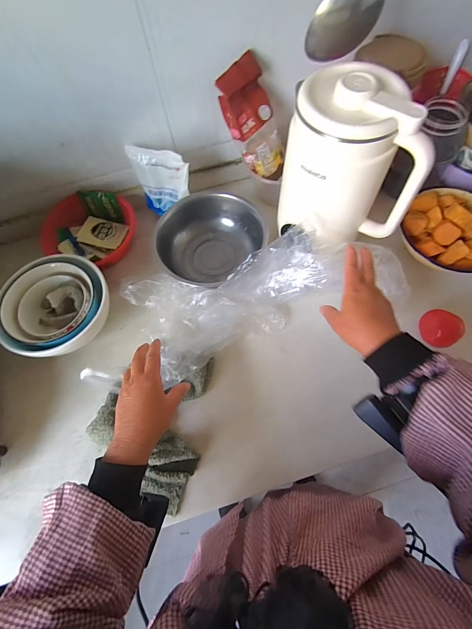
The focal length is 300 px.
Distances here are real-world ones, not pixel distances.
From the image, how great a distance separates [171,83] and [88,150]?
0.185 m

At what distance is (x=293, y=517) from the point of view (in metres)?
0.336

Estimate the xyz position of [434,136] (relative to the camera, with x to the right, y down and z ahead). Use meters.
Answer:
(0.334, -0.300, 0.512)

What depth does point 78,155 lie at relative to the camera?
541 millimetres

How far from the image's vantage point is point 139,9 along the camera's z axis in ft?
1.319

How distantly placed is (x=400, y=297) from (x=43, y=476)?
2.051ft

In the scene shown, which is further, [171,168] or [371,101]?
[171,168]

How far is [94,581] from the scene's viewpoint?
261 mm

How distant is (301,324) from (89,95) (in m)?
0.495

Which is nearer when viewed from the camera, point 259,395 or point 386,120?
point 386,120

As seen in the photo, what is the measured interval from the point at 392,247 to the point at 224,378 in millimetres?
379

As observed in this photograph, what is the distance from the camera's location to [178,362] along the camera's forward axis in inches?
18.78

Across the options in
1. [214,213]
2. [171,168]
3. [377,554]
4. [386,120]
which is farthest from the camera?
[214,213]

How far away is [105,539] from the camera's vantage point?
0.279m

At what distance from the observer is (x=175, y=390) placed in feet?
1.348

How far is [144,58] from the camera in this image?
1.466 ft

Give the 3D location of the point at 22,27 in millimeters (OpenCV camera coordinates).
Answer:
(-269, -362, 384)

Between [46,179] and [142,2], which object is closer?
[142,2]

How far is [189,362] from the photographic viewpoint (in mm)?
481

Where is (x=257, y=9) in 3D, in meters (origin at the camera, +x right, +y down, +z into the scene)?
(0.032, -0.453, 0.453)

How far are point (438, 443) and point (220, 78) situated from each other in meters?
0.553

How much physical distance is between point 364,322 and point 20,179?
60.8 cm

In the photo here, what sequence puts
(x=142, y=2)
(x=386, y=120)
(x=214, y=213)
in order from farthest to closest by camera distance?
1. (x=214, y=213)
2. (x=142, y=2)
3. (x=386, y=120)
